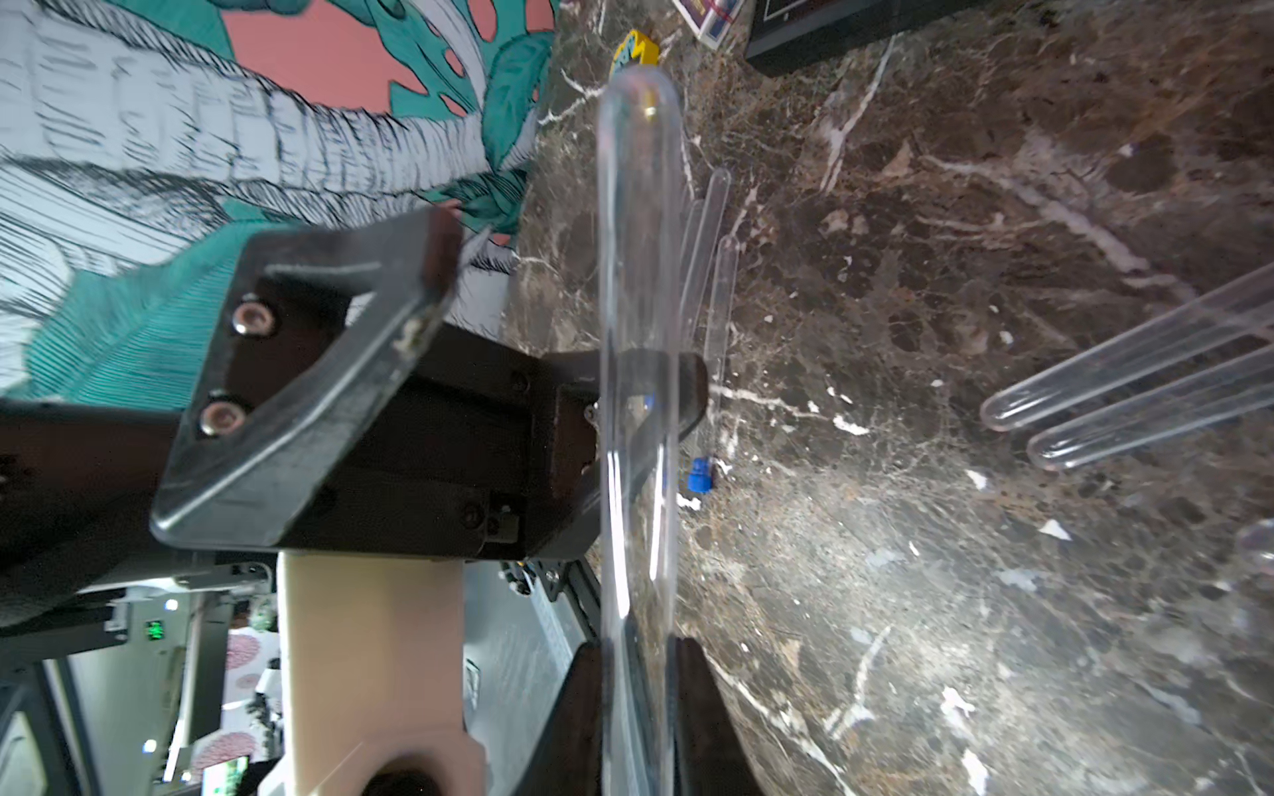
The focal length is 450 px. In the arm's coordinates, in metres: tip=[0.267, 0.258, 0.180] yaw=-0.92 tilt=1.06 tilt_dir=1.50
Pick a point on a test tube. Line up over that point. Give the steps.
Test tube: at (1103, 360)
Spot straight below the gripper: (943, 574)
Offset right in the picture ≈ 0.058 m
Offset up in the picture ≈ 0.076 m
Picture right, in the arm's axes = (cos(yaw), sin(yaw)) = (cos(-0.92), sin(-0.92)) = (0.606, -0.796)
Picture up, in the arm's axes = (-sin(yaw), cos(yaw)) = (0.796, 0.606)
Move = offset right * picture right + offset up * picture up = 0.058 * (0.606, -0.796) + 0.076 * (0.796, 0.606) = (0.096, 0.000) m
Target = tip + move = (0.267, 0.258) + (0.096, 0.000) = (0.363, 0.258) m
Distance to move = sqrt(0.096^2 + 0.000^2) = 0.096 m
Lined up before the move (within 0.02 m)? 0.096 >= 0.02, so no
